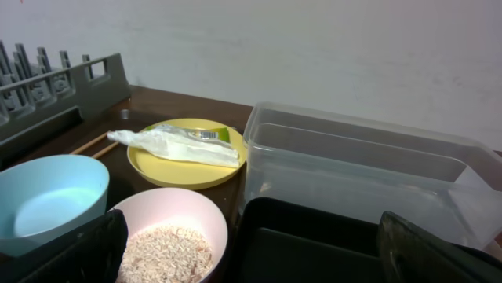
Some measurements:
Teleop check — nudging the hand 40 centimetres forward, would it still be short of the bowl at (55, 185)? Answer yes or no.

No

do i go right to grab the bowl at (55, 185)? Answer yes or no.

No

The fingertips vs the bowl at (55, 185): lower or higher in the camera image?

Lower

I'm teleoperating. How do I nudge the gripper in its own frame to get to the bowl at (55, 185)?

23.7 centimetres left, then 10.7 centimetres down, then 18.2 centimetres forward

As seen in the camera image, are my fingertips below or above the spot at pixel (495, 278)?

Above

